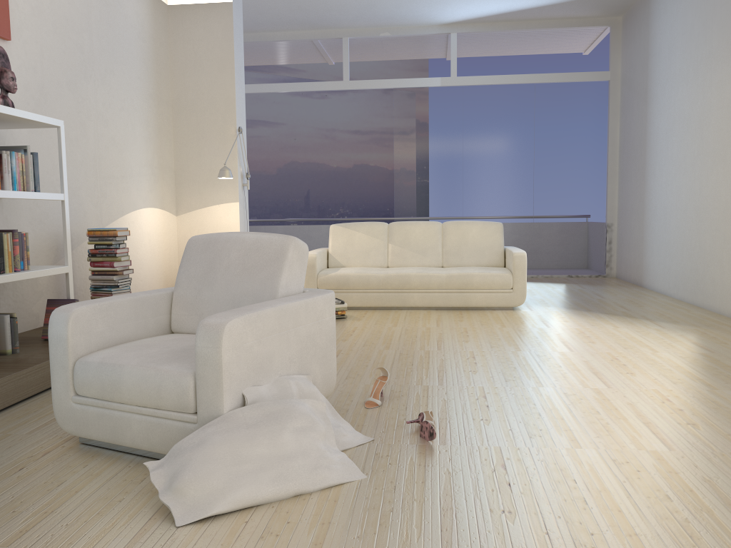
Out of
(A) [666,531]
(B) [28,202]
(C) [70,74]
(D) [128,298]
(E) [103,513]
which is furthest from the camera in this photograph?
(C) [70,74]

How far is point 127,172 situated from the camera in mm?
5828

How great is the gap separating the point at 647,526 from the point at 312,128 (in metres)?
13.4

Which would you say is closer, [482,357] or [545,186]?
[482,357]

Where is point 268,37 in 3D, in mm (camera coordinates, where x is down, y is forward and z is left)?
(-3436, 9191, 1415)

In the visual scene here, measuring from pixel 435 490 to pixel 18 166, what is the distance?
307cm

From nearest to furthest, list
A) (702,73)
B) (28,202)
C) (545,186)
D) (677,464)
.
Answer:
1. (677,464)
2. (28,202)
3. (702,73)
4. (545,186)

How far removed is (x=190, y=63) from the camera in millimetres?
6756

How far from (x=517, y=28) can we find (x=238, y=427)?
8.12 m

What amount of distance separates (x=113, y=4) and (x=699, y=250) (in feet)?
19.3

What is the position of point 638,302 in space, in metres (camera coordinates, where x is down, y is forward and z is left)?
(0.29, 6.52, -2.81)

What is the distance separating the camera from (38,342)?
398 centimetres

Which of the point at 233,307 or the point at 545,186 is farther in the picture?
the point at 545,186

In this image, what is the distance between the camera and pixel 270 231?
10.6m

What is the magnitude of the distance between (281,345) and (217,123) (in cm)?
480

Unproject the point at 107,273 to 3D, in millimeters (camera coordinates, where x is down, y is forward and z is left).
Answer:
(-3, 4804, 1958)

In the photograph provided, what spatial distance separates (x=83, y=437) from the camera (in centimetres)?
259

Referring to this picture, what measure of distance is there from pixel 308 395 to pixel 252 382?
1.01ft

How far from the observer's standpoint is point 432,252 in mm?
6666

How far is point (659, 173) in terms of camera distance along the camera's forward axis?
23.6 feet

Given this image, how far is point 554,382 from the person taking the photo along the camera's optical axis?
3480 mm

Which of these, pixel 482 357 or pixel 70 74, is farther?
pixel 70 74

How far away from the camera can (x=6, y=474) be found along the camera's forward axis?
7.62 ft
